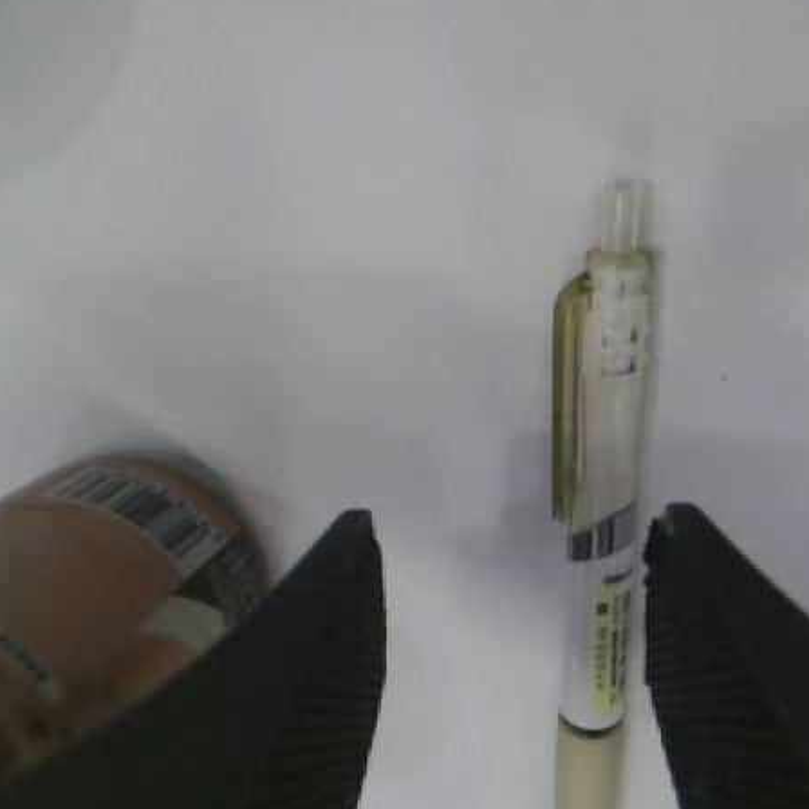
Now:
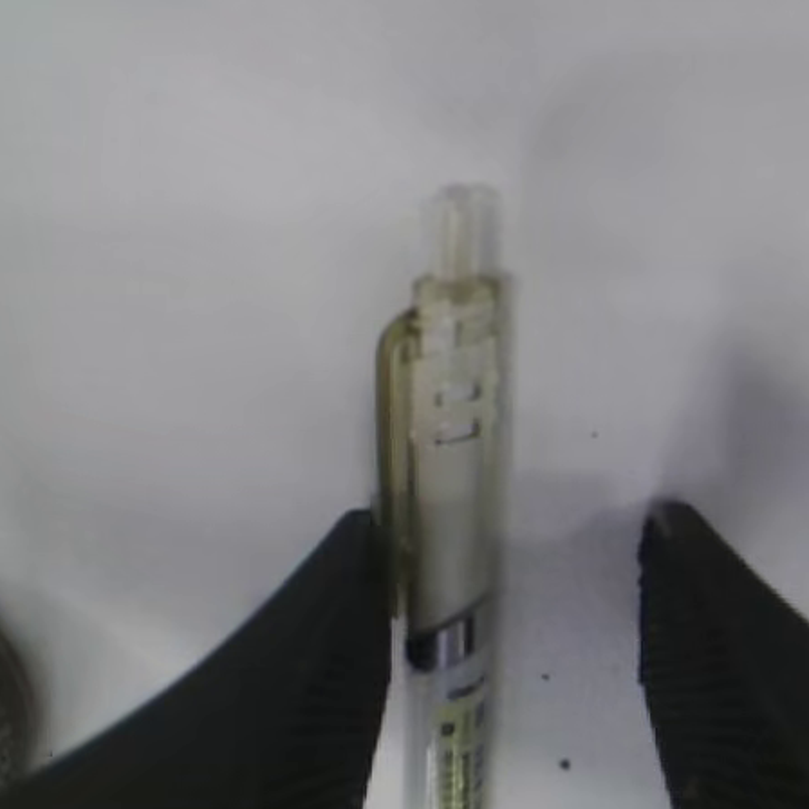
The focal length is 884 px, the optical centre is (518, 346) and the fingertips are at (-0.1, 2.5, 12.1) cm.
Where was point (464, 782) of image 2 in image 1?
[613, 655]
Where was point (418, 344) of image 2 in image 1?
[588, 299]
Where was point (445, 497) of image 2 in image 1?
[603, 421]
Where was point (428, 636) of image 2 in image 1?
[585, 532]
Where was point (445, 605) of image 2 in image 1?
[598, 509]
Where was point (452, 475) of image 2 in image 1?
[610, 403]
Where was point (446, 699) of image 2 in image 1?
[602, 583]
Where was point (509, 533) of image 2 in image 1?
[651, 456]
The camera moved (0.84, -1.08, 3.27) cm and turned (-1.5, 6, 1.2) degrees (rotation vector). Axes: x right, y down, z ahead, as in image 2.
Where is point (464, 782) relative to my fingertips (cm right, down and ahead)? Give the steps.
Same point in image 1: (613, 655)
Lens distortion: small
Without the rotation = (613, 655) rotated by (1.5, -6, -1.2) degrees = (526, 626)
Shift in y = 626 − 782 = -156 px
Pixels from centre = 626 − 346 = 280 px
Depth = (focal length × move down − pixels from centre × move ahead) / shift = (884 × (-1.08) − 280 × 3.27) / (-156) = (-954.72 − 915.6) / (-156) = -1870.32 / (-156) = 12.0 cm
Right of the camera = (x − centre x) × depth / focal length = (464 − 518) × 12.0 / 884 = -0.7 cm
Down from the camera = (y − centre y) × depth / focal length = (782 − 346) × 12.0 / 884 = 5.9 cm
Offset = (right, down, depth) − fingertips = (-0.7, 5.9, 12.0) − (-0.1, 2.5, 12.1) = (-0.6, 3.4, -0.1) cm
Would the fingertips close on that exact spot? no
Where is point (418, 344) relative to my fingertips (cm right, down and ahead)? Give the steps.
Same point in image 1: (588, 299)
Lens distortion: small
Without the rotation = (588, 299) rotated by (1.5, -6, -1.2) degrees = (494, 275)
Shift in x = 494 − 418 = 76 px
Pixels from centre = 494 − 518 = -24 px
Depth = (focal length × move right − pixels from centre × move ahead) / shift = (884 × 0.84 − (-24) × 3.27) / 76 = (742.56 − (-78.48)) / 76 = 821.04 / 76 = 10.8 cm
Right of the camera = (x − centre x) × depth / focal length = (418 − 518) × 10.8 / 884 = -1.2 cm
Down from the camera = (y − centre y) × depth / focal length = (344 − 346) × 10.8 / 884 = 0.0 cm
Offset = (right, down, depth) − fingertips = (-1.2, 0.0, 10.8) − (-0.1, 2.5, 12.1) = (-1.1, -2.5, -1.3) cm
Would the fingertips close on that exact spot? no
